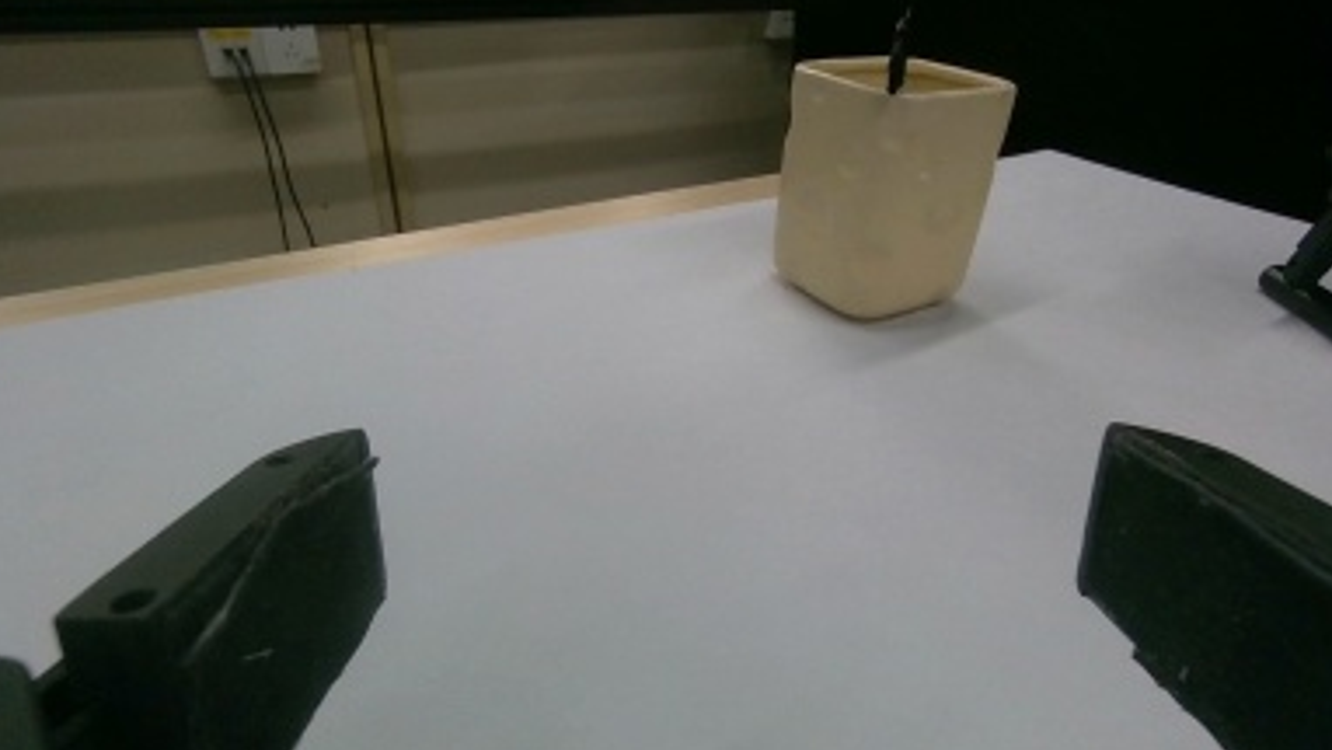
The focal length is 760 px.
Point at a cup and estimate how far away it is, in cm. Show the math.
Location: (887, 155)
Endpoints: (875, 315), (903, 87)
Apparent span = √((903 − 875)² + (315 − 87)²) = 230 px
Actual span ≈ 10.3 cm
Distance = focal length × actual span / apparent span = 760 × 10.3 / 230 = 34.0 cm
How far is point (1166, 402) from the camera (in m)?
0.324
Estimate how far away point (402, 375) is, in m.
0.322
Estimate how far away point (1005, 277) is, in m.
0.430
